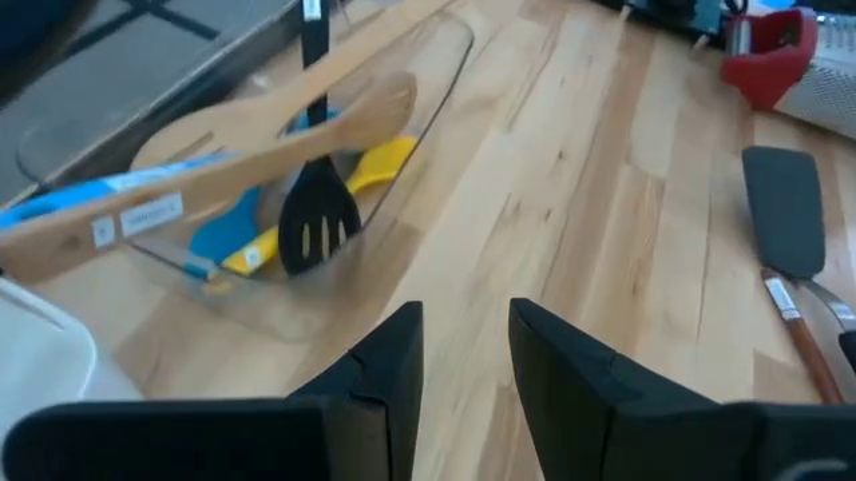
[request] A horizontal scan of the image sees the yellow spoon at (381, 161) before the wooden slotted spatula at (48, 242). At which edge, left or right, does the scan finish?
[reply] Left.
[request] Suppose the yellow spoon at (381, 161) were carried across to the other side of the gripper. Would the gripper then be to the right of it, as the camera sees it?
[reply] No.
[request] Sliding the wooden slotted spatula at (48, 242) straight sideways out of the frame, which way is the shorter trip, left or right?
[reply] Left.
